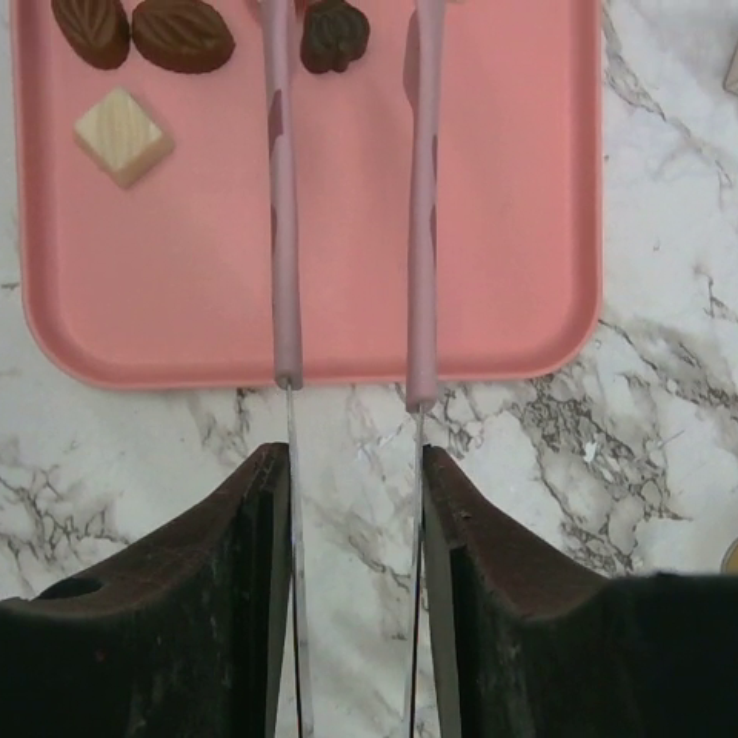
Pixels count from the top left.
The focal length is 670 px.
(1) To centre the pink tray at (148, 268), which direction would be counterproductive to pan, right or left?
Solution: right
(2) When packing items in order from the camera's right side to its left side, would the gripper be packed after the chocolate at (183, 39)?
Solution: no
